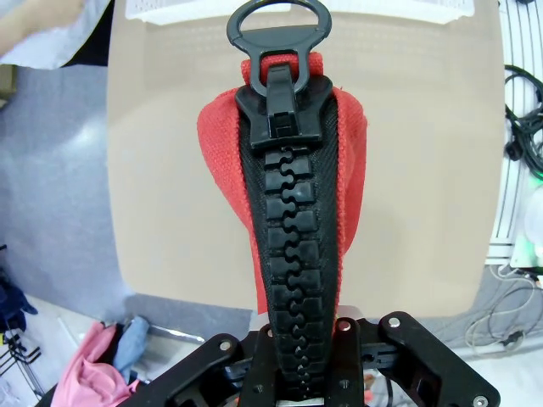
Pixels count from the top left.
| point <125, 375> depth value | 1.33 meters |
| point <64, 228> depth value | 1.61 meters |
| point <466, 209> depth value | 0.38 meters |
| point <13, 267> depth value | 1.84 meters |
| point <493, 292> depth value | 1.27 meters |
| point <209, 67> depth value | 0.38 meters |
| range to point <504, 181> | 0.49 meters |
| point <13, 267> / point <493, 292> distance | 3.31 meters |
